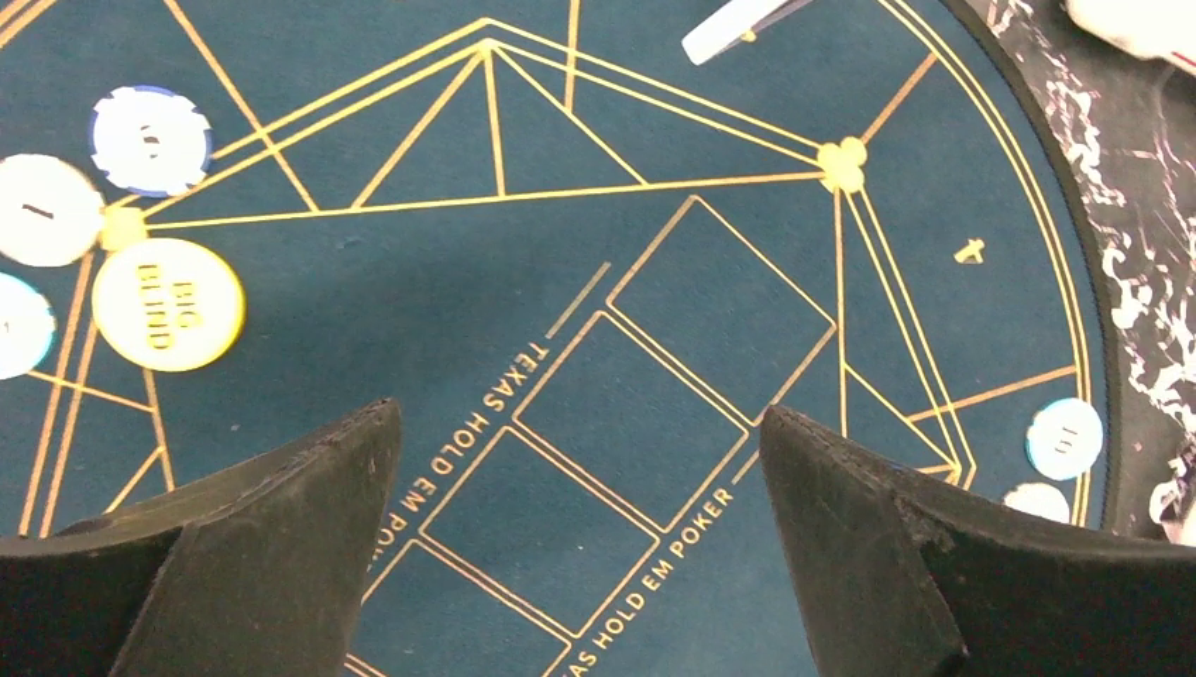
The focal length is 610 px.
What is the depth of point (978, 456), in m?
0.297
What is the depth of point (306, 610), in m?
0.102
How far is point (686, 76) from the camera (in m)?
0.251
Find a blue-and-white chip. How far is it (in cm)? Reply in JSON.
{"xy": [151, 130], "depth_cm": 22.2}
